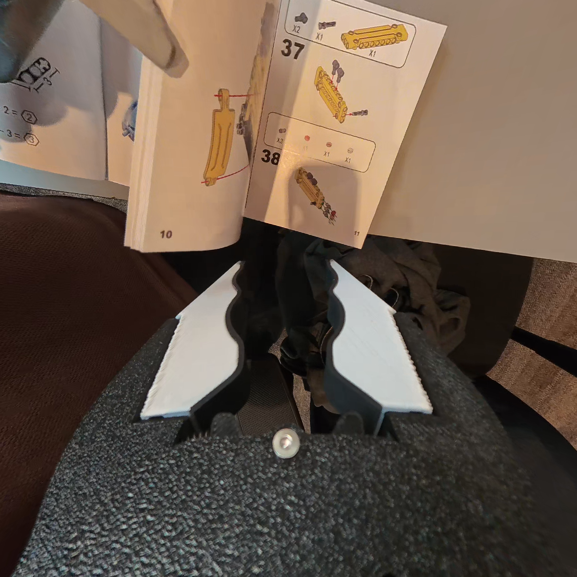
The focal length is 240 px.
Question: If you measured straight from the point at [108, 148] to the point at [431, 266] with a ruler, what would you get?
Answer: 44.4 cm

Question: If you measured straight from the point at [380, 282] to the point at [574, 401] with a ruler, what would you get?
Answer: 156.6 cm

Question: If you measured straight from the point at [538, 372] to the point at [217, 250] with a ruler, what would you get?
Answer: 157.6 cm

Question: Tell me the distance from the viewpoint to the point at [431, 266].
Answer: 41.1 cm

